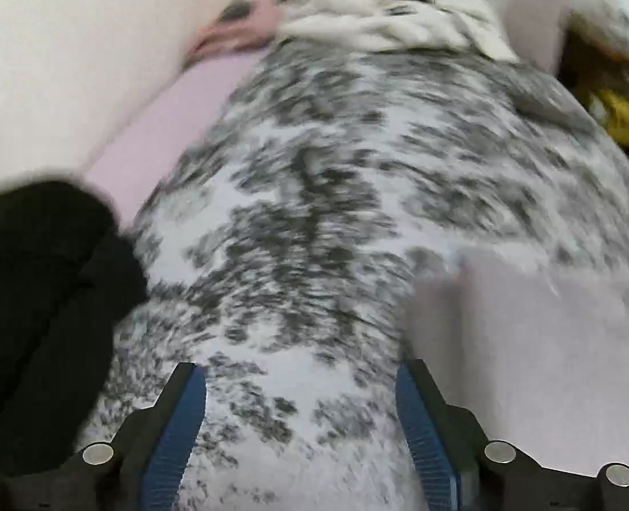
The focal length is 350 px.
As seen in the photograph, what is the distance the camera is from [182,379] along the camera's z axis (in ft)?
0.337

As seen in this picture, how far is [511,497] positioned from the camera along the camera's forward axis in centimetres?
5.0

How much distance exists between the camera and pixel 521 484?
52mm

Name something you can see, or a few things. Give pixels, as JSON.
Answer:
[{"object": "pale lilac garment", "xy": [562, 373]}, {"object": "grey-and-white patterned bedspread", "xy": [306, 189]}]

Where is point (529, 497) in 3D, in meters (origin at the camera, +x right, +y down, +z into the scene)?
(0.044, 0.048, 0.049)

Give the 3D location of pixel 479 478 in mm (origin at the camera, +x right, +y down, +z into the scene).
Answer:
(36, 47, 59)

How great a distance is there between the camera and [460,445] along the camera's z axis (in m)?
0.067

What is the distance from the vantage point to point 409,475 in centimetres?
18.5

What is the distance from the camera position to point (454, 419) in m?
0.077

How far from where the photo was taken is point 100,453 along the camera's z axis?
6.8cm

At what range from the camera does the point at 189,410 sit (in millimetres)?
98

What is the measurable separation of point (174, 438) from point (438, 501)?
7.2 cm
